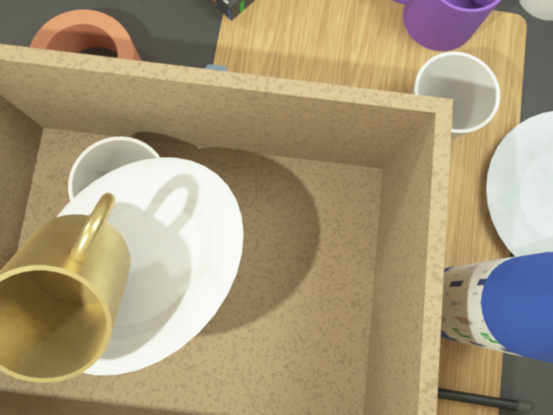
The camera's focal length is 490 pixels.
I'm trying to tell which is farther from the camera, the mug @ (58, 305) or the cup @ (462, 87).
The cup

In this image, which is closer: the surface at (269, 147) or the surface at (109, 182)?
The surface at (109, 182)

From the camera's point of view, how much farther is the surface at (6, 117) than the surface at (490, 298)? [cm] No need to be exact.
11 centimeters

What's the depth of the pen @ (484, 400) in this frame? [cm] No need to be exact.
49 centimeters

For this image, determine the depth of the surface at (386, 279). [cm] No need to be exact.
47 centimeters

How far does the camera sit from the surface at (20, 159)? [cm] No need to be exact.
50 centimeters

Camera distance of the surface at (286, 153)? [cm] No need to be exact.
53 centimeters

